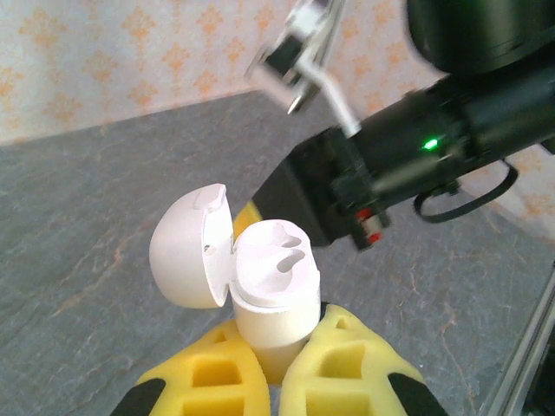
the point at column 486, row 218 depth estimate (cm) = 67.9
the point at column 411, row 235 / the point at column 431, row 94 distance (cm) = 44.5
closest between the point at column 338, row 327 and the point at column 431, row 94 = point at column 338, row 327
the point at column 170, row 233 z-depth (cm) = 7.2
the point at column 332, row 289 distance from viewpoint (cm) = 47.6
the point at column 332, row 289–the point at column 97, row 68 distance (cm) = 51.9
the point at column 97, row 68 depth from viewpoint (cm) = 56.2
